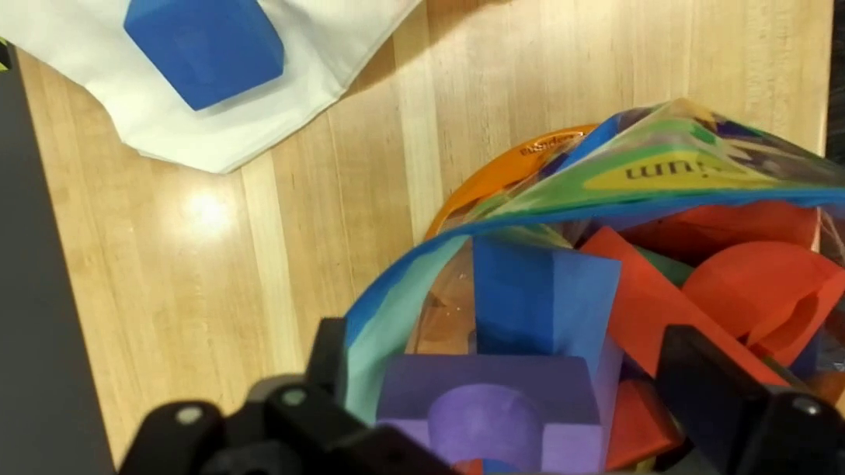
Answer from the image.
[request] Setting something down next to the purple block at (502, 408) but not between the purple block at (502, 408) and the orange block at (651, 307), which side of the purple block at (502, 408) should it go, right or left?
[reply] Left.
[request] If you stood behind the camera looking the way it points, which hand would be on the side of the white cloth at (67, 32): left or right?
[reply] Left.
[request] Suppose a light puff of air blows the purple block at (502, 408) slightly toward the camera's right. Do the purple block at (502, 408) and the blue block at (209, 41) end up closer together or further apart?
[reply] Further apart.
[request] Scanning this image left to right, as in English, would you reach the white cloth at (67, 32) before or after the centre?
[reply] Before.
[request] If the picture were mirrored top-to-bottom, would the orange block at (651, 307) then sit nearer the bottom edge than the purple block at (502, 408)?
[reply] Yes.
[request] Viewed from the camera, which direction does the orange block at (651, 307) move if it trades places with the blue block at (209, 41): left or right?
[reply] Left.
